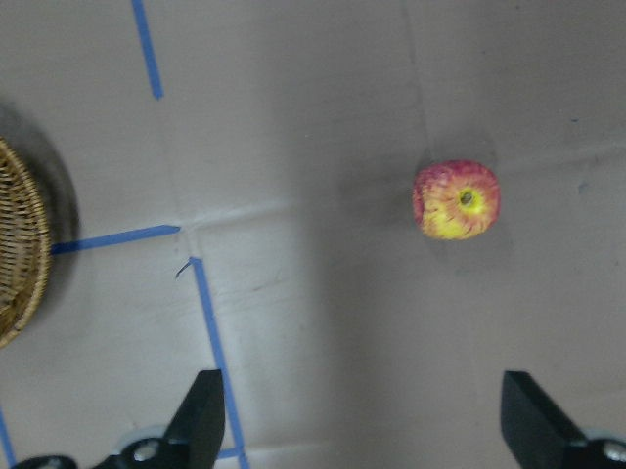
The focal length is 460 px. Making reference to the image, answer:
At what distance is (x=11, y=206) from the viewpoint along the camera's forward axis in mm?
441

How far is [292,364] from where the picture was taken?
0.47 meters

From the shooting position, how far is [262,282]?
0.46 metres

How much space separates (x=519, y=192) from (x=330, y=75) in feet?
0.71

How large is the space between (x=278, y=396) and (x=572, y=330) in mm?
309

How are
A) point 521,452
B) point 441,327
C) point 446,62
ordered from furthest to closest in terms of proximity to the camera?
point 441,327 > point 446,62 > point 521,452

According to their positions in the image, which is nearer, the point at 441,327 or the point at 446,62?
the point at 446,62

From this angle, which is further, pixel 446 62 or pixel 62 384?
pixel 62 384

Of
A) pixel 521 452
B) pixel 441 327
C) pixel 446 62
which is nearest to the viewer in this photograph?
pixel 521 452

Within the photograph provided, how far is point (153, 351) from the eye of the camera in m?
0.48

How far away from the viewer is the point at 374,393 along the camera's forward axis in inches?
18.71

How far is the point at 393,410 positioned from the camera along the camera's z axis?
1.567ft

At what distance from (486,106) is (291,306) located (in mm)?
273

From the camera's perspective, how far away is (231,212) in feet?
1.50

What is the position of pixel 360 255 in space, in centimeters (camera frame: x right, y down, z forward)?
(3.9, 2.2, 45.7)

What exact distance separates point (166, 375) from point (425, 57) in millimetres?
413

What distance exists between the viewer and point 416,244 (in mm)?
454

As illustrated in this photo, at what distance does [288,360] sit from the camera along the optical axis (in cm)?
47.2

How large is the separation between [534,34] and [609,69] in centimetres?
8.0

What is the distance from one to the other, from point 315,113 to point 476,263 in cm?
21.7

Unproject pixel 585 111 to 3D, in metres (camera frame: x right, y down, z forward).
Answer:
(0.252, -0.117, 0.435)

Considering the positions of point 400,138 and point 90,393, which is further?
point 90,393

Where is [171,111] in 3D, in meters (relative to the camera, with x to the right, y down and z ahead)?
(-0.145, -0.119, 0.444)
